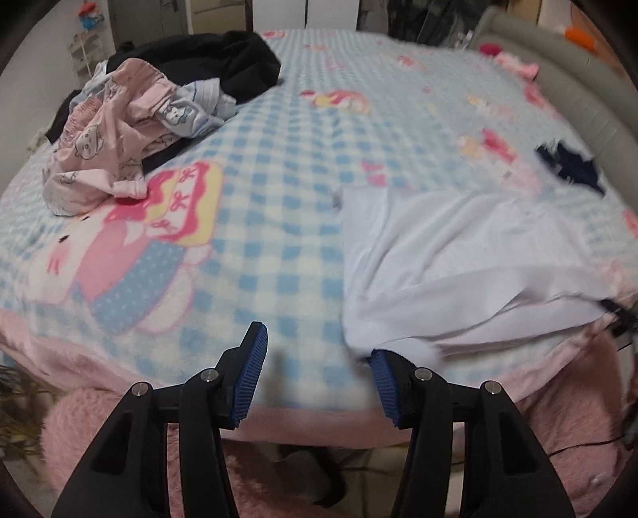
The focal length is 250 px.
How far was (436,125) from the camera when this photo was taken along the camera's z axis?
13.16 inches

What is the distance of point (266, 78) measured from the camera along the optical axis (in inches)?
12.91

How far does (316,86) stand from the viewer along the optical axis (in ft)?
1.265

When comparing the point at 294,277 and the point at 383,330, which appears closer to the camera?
the point at 383,330

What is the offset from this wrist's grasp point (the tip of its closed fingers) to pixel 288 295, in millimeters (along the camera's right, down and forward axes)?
(-15, -15, 29)

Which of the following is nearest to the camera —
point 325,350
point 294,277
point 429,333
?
point 429,333

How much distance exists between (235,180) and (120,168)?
0.156 m

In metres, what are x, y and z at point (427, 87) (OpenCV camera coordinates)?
(0.293, -0.452, 0.456)

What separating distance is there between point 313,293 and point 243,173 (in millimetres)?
140

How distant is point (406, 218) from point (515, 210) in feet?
0.538

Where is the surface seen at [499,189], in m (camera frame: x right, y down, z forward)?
(0.255, -0.102, 0.253)

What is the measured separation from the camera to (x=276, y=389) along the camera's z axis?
133 mm

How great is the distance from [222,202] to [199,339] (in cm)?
11.6

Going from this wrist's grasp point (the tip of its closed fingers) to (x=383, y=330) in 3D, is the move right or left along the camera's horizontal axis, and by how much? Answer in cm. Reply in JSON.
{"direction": "right", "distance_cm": 3.9}

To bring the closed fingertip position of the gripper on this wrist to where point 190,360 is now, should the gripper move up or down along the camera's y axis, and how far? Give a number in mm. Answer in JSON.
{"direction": "down", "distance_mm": 22}

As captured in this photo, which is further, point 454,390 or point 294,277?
point 294,277

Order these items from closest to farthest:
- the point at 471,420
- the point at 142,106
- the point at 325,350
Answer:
the point at 471,420 → the point at 325,350 → the point at 142,106

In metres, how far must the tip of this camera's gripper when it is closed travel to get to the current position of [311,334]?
0.020

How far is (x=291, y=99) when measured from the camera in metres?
0.333

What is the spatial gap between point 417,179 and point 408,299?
16.8 centimetres

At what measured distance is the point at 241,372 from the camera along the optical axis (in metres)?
0.077

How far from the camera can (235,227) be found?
0.611 ft

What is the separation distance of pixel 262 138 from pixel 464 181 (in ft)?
0.839

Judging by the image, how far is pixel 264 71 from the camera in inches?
12.44

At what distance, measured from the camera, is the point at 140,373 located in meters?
0.114

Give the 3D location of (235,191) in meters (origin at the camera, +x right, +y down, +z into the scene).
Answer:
(-0.068, -0.064, 0.202)
